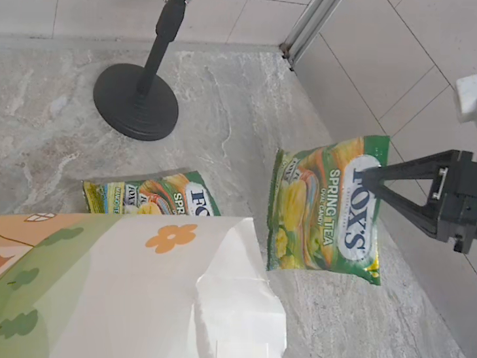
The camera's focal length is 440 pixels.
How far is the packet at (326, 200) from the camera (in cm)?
44.0
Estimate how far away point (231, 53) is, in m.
0.714
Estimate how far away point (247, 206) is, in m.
0.575
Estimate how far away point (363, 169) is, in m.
0.431
